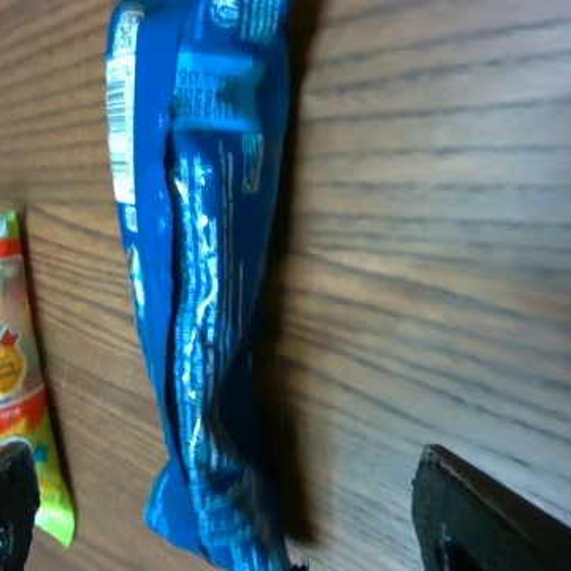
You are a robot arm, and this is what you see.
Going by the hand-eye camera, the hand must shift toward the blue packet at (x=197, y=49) up.
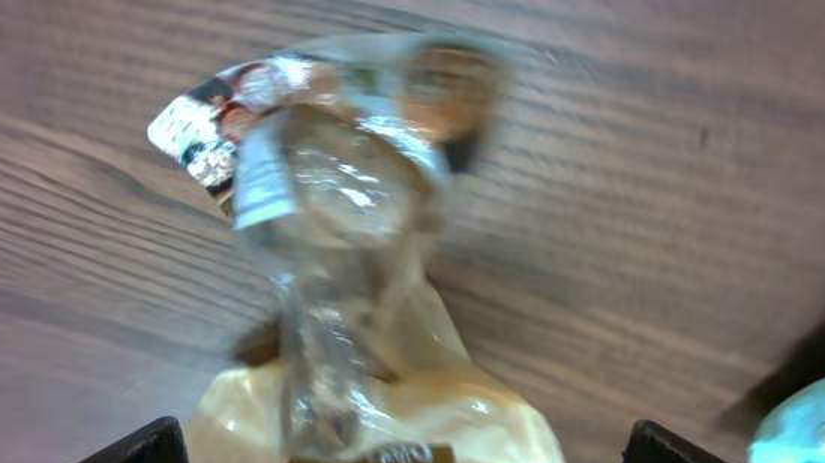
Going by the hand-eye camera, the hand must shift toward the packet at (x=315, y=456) down.
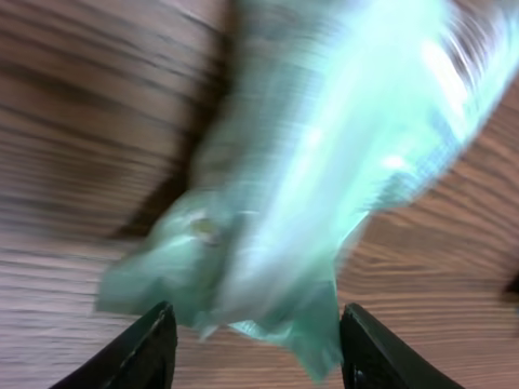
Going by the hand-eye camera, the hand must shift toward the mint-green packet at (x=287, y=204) up.
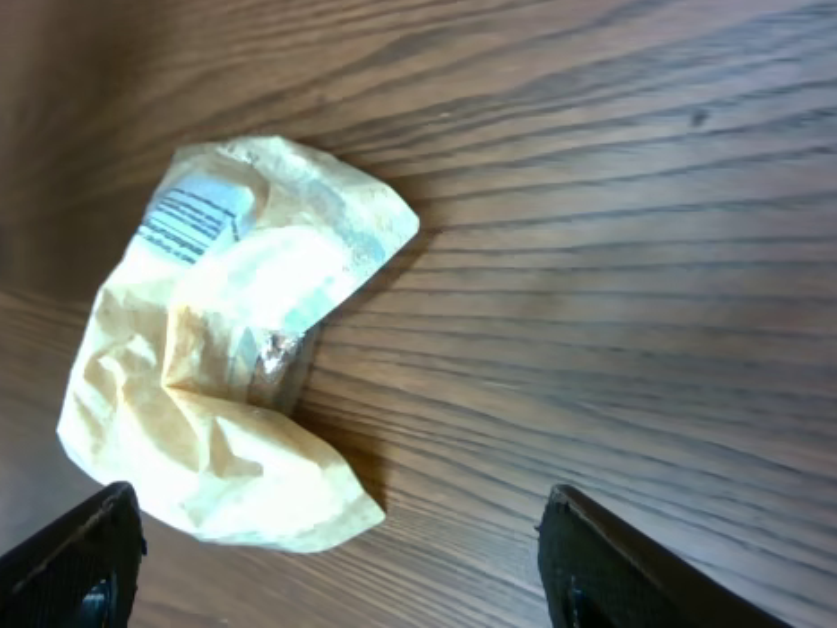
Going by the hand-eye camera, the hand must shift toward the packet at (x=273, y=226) up.
